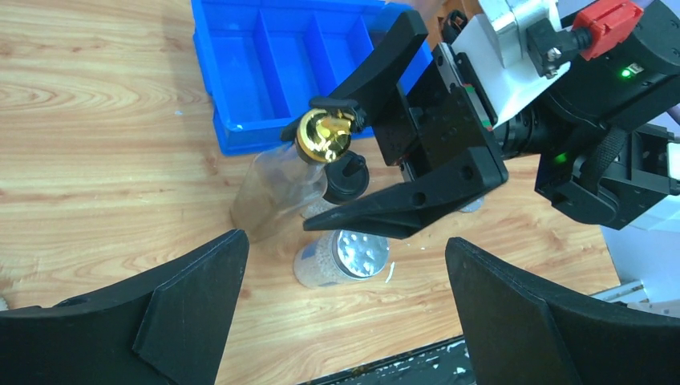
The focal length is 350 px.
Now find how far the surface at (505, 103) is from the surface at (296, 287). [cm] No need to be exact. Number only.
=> 34
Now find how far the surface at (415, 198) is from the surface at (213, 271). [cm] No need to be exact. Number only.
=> 13
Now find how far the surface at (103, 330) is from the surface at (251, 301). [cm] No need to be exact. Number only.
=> 38
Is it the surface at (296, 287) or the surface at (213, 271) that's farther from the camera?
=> surface at (296, 287)
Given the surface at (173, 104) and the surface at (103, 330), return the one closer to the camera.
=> surface at (103, 330)
